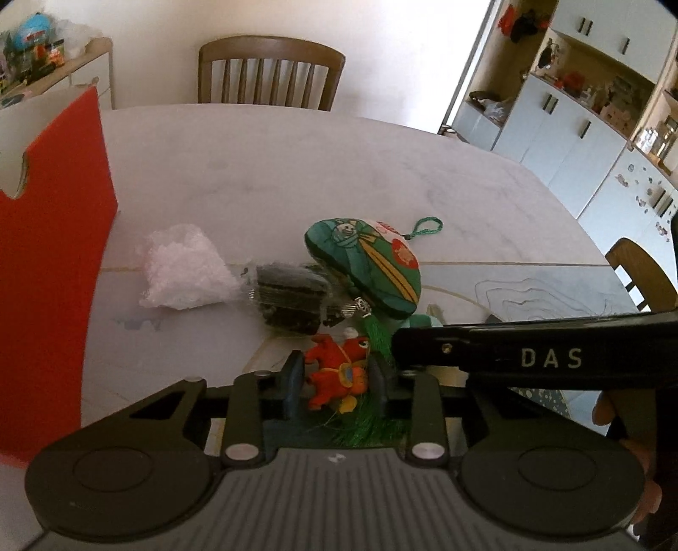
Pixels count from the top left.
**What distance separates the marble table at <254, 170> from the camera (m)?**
0.278 m.

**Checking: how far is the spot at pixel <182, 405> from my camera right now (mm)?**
76 mm.

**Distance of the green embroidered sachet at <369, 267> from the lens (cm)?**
18.0 cm.

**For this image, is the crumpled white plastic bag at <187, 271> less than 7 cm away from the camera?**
No.

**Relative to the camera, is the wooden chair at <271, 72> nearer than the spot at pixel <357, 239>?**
No.

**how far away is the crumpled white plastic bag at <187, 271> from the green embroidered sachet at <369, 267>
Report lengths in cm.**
10.4 cm.

